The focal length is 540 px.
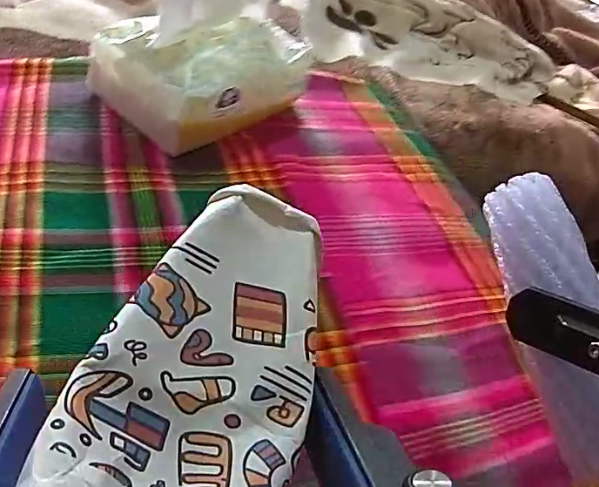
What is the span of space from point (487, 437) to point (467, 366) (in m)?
0.042

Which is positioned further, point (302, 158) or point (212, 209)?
point (302, 158)

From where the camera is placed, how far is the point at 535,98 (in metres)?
0.846

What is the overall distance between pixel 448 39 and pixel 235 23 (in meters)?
0.625

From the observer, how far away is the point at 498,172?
650mm

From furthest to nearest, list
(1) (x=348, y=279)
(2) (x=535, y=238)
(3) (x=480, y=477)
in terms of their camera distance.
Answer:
(1) (x=348, y=279) → (3) (x=480, y=477) → (2) (x=535, y=238)

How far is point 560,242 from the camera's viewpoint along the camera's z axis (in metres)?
0.182

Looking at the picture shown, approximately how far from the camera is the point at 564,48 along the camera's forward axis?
1.109 meters

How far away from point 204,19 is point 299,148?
0.109 m

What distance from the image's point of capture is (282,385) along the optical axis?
10.6 cm

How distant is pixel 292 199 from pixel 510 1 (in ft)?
3.892

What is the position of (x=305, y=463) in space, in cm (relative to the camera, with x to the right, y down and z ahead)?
(0.5, 8.7, 20.3)

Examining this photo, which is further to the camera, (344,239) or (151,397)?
(344,239)

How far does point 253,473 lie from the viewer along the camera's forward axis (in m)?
0.093

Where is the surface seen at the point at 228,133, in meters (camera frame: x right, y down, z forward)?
(-0.046, -0.072, 0.348)

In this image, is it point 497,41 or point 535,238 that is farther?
point 497,41

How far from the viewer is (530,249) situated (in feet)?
0.600

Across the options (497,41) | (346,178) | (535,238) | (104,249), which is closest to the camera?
(535,238)

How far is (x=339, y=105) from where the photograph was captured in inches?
17.04

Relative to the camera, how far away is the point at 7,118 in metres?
0.308

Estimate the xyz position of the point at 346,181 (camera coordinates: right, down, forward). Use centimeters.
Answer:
(3.2, -4.0, 35.3)

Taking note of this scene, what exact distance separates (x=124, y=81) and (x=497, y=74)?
2.400 feet

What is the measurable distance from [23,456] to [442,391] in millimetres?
208
